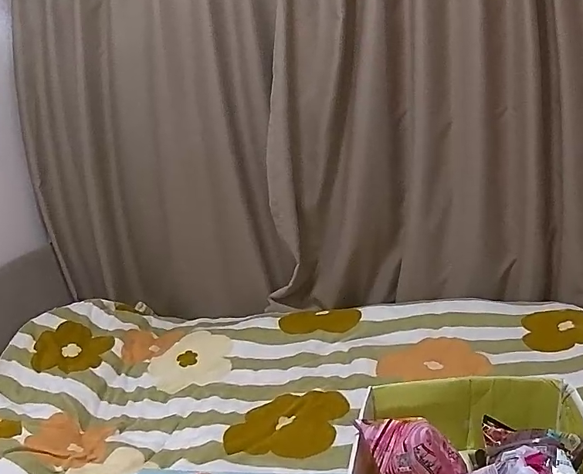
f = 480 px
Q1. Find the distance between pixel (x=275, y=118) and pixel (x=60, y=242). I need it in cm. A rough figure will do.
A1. 104 cm.

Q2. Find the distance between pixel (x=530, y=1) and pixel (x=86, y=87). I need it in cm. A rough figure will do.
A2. 156 cm.

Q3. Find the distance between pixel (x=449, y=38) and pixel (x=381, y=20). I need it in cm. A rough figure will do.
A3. 22 cm.

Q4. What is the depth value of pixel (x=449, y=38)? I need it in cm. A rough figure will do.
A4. 137 cm.

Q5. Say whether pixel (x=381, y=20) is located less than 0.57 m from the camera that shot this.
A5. No.

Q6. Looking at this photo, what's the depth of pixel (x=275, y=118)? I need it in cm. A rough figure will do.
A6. 147 cm.

